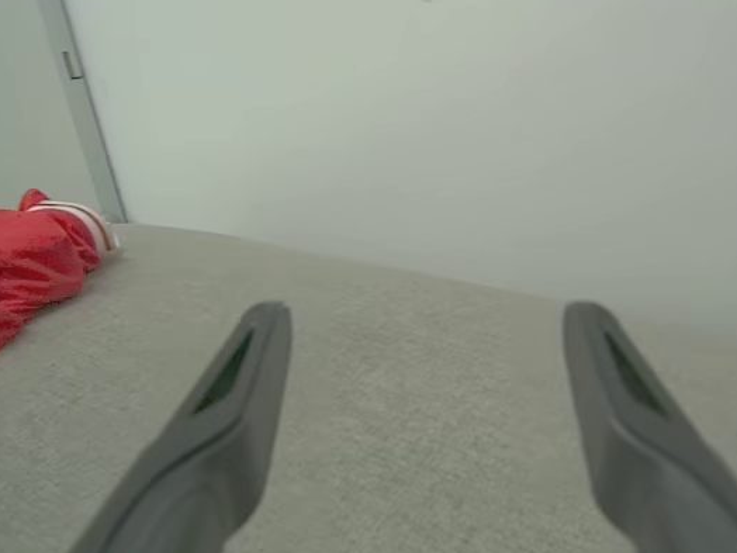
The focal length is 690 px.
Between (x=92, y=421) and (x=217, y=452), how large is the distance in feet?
0.866

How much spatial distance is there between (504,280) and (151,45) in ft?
1.615

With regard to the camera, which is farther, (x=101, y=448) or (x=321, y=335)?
(x=321, y=335)

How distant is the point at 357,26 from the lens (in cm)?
62.3

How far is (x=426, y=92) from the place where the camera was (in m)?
0.606

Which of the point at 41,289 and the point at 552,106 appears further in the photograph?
the point at 552,106

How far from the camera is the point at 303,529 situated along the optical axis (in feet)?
0.793

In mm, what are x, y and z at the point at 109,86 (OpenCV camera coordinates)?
(-323, -237, 879)

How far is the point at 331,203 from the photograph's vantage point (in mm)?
726

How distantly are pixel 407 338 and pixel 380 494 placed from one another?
12.3cm

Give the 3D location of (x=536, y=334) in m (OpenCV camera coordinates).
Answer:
(0.091, 0.031, 0.364)

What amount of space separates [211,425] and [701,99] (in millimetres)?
486

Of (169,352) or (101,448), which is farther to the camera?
(169,352)

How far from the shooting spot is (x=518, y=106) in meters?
0.557

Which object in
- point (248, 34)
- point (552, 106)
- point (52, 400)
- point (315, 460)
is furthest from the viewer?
point (248, 34)

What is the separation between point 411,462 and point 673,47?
36.9cm

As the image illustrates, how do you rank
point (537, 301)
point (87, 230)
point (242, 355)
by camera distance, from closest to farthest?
point (242, 355)
point (537, 301)
point (87, 230)

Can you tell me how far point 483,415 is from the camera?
291 mm

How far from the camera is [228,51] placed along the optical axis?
0.732 meters

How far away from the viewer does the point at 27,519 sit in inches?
10.38

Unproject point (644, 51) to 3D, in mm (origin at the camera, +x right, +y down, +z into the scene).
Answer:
(200, -163, 481)

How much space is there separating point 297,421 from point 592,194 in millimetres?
352

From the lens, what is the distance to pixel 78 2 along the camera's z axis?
85.3 cm
